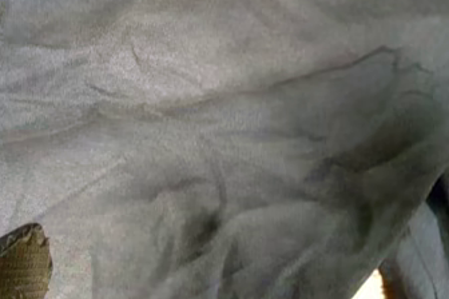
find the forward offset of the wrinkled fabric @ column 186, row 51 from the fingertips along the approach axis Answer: 0.133 meters
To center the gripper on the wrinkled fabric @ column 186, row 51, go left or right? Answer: left
